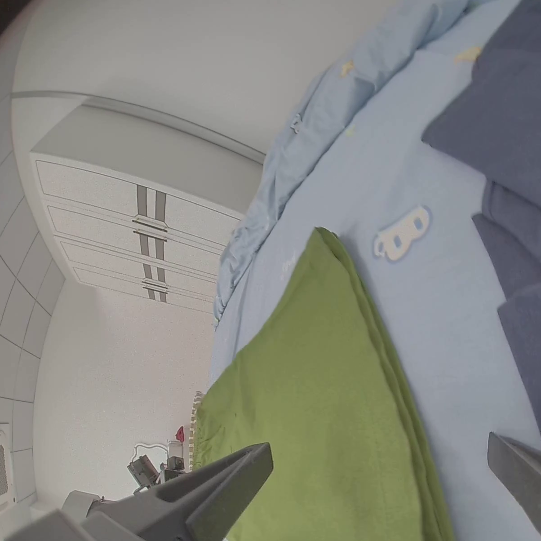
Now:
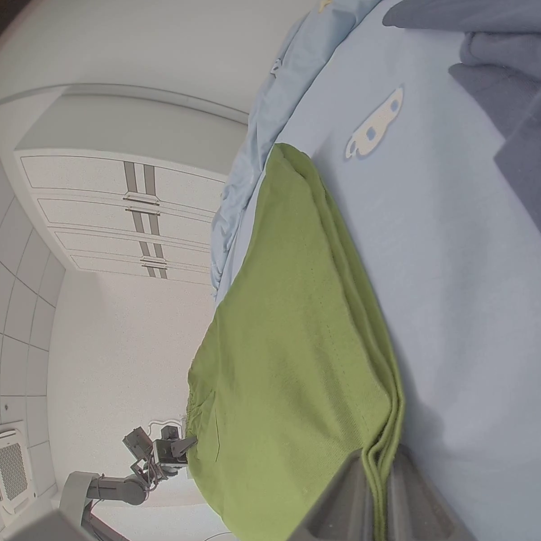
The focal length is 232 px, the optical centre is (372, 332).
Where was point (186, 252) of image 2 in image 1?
[189, 280]
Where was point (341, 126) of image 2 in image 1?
[369, 219]
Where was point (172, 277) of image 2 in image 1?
[172, 302]
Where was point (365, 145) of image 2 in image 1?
[392, 250]
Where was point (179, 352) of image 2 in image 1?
[172, 378]
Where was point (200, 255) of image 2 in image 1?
[202, 284]
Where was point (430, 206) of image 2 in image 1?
[447, 329]
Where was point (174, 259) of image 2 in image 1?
[176, 284]
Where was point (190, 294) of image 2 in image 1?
[188, 320]
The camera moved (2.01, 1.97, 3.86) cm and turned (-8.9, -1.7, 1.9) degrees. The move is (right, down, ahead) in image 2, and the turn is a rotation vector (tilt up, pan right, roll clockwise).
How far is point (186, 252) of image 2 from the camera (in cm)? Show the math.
Same point in image 1: (189, 280)
Lens distortion: too large to triangulate
Estimated depth ≈ 150.3 cm
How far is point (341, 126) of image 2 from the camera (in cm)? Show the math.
Same point in image 1: (369, 219)
Lens distortion: too large to triangulate
Estimated depth ≈ 12.6 cm
